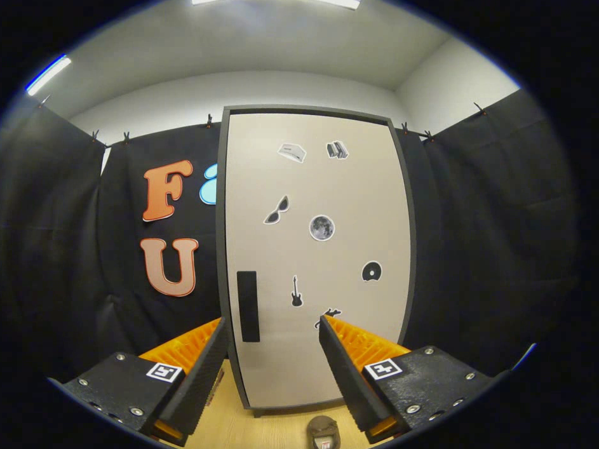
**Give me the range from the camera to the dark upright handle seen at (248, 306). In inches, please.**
11.2

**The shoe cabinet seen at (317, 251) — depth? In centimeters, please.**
32.3

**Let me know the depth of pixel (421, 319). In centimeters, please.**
89.8

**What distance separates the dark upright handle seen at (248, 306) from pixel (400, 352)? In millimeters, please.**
252

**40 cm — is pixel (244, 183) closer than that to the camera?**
yep

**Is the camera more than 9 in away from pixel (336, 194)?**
yep

